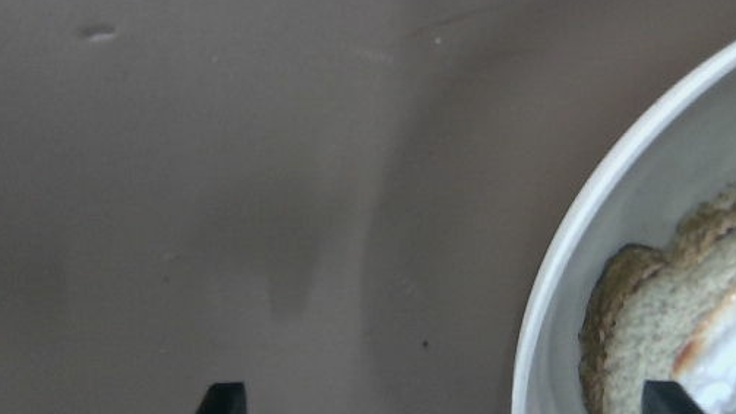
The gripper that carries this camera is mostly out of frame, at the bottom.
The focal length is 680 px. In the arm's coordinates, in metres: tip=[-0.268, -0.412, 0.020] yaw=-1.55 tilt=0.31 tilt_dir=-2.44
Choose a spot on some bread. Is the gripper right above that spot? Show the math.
Bread: at (656, 306)
Where the gripper would land: (411, 336)
Error right in the image ≈ 0.061 m
Error up in the image ≈ 0.013 m
Image right, in the arm's axes = (cos(yaw), sin(yaw)) = (cos(-1.55), sin(-1.55)) = (0.021, -1.000)
Image up, in the arm's axes = (-sin(yaw), cos(yaw)) = (1.000, 0.021)
Move = error right × image right + error up × image up = 0.061 × (0.021, -1.000) + 0.013 × (1.000, 0.021) = (0.014, -0.061) m
Goal = tip + move = (-0.268, -0.412) + (0.014, -0.061) = (-0.254, -0.473) m
Distance to move = √(0.014² + (-0.061)²) = 0.063 m
Lined up (within 0.02 m)? 0.063 ≥ 0.02, so no
